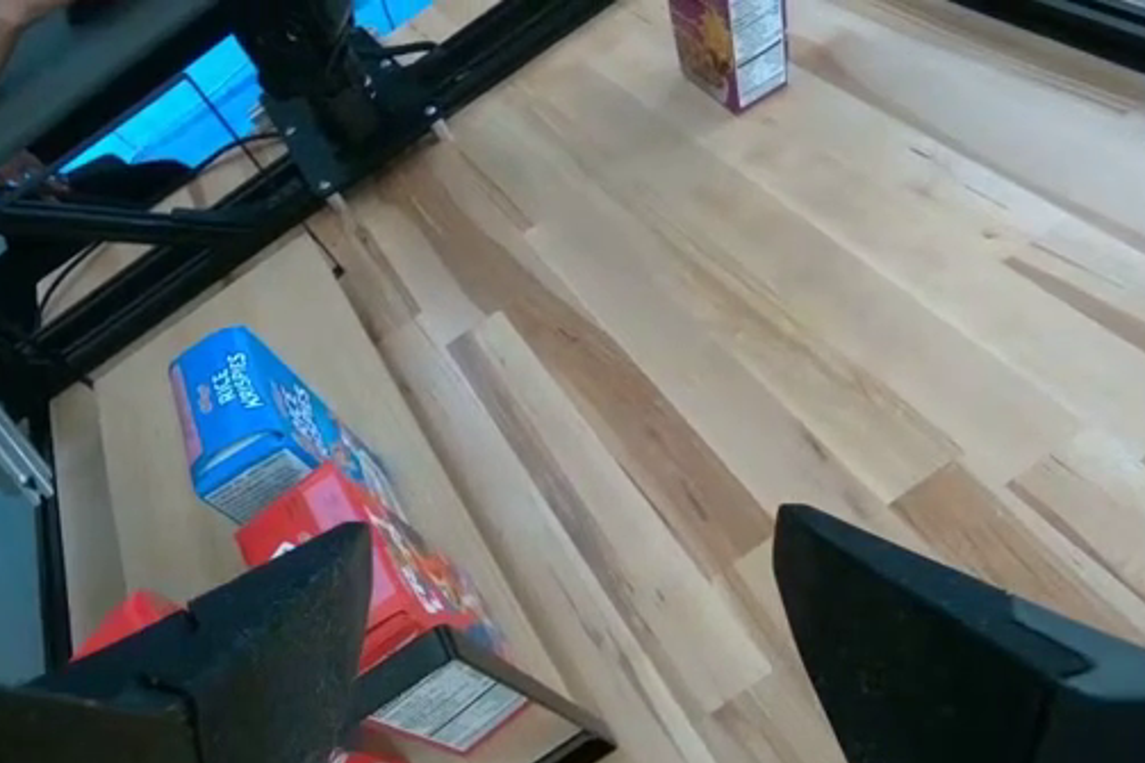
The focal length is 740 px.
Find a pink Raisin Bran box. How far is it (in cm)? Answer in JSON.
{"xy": [738, 60], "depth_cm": 47.6}
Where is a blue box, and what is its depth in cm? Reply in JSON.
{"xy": [262, 429], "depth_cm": 27.4}
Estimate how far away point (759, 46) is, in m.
0.474
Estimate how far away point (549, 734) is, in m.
0.301
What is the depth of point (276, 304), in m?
0.519
